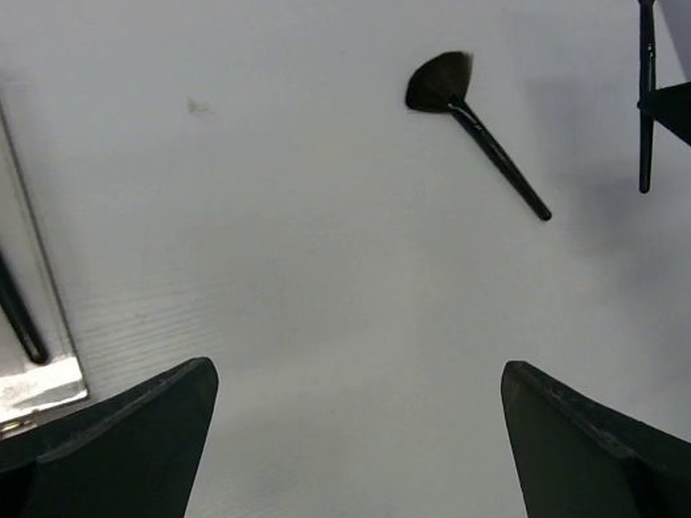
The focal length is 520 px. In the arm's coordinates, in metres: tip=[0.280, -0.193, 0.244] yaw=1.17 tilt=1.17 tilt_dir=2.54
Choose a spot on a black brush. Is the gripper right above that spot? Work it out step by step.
Black brush: at (0, 282)
Spot straight below the gripper: (225, 407)
Gap right in the image ≈ -0.136 m
Gap up in the image ≈ 0.068 m
Image right, in the arm's axes = (cos(yaw), sin(yaw)) = (cos(1.17), sin(1.17)) = (0.390, 0.921)
Image up, in the arm's axes = (-sin(yaw), cos(yaw)) = (-0.921, 0.390)
Move = gap right × image right + gap up × image up = -0.136 × (0.390, 0.921) + 0.068 × (-0.921, 0.390) = (-0.116, -0.099) m
Goal = tip + move = (0.280, -0.193) + (-0.116, -0.099) = (0.164, -0.292) m
Length of the move = √((-0.116)² + (-0.099)²) = 0.153 m
Lined up (within 0.02 m)? 0.153 ≥ 0.02, so no
